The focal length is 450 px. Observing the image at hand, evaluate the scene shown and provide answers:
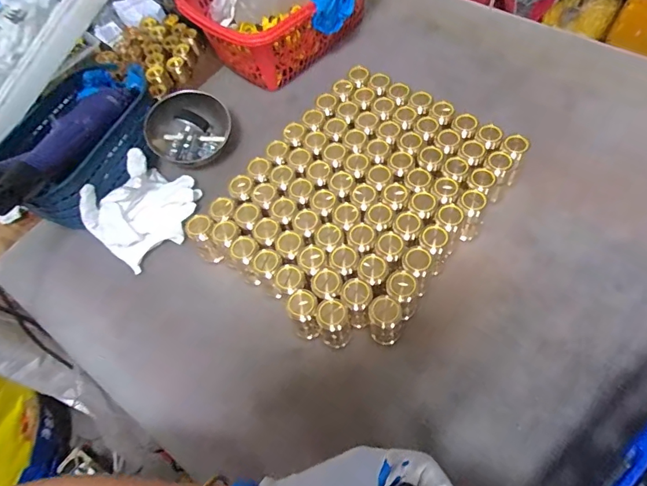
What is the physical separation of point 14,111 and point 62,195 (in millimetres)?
153

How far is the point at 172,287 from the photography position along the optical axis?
533 millimetres

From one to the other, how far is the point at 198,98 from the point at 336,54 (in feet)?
0.765

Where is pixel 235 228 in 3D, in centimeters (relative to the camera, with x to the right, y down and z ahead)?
(-9.8, -1.6, 49.8)

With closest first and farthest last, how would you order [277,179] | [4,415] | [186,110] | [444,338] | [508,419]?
1. [508,419]
2. [444,338]
3. [277,179]
4. [186,110]
5. [4,415]

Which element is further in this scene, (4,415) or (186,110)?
(4,415)

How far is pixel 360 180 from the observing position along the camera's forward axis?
0.514 meters

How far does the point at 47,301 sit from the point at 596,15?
1.566 meters

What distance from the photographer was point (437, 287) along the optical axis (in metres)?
0.489

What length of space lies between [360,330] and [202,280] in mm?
196

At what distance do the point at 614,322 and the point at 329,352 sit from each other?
0.293 m

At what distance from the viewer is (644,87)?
583 millimetres

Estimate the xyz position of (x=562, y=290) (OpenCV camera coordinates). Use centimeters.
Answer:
(25.5, 5.1, 47.0)

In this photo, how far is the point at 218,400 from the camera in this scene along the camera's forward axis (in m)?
0.458

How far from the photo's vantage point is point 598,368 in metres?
0.428

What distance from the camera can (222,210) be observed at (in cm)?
51.1

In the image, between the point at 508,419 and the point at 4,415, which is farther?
the point at 4,415

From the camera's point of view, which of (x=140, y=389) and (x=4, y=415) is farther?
(x=4, y=415)

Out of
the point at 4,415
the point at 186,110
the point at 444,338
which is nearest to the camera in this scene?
the point at 444,338

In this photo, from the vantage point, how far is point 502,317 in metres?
0.460

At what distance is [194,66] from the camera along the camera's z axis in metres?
0.740

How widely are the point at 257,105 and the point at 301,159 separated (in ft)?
0.626

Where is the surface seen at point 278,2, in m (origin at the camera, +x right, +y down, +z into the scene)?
(-0.068, -0.363, 0.669)
